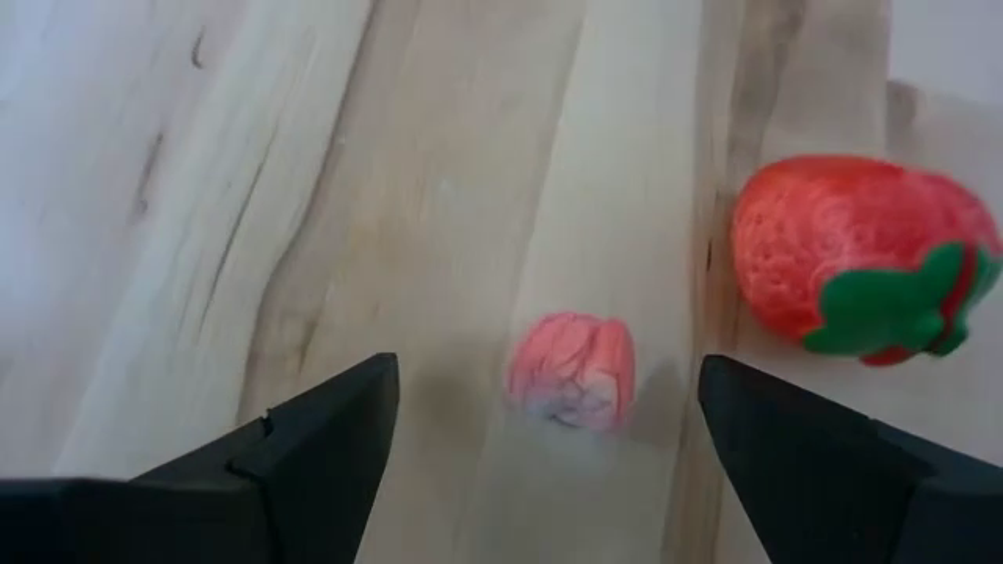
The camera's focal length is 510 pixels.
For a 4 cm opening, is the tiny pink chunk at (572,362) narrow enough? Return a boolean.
True
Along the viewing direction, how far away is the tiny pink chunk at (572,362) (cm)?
Roughly 9.9 cm.
